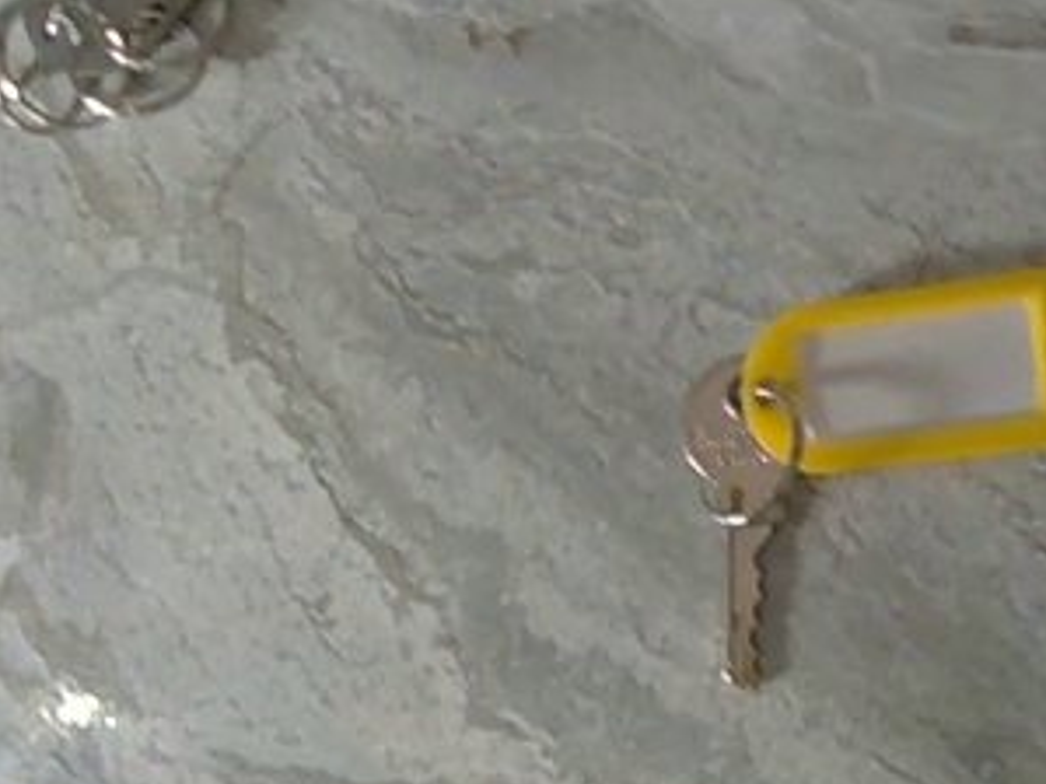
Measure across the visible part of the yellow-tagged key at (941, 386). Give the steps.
Actual size: about 2.2 cm
Edges: (928, 287), (952, 461)
Size in pixels = sqrt((952 - 928)^2 + (461 - 287)^2) = 176 px
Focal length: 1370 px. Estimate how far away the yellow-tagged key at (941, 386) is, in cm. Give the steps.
Depth = focal length * actual size / size in pixels = 1370 * 2.2 / 176 = 17.1 cm
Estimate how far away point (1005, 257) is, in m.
0.17
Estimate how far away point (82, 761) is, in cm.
21.2
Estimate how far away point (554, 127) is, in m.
0.20
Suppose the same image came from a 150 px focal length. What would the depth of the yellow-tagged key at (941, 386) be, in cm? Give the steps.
Depth = focal length * actual size / size in pixels = 150 * 2.2 / 176 = 1.9 cm
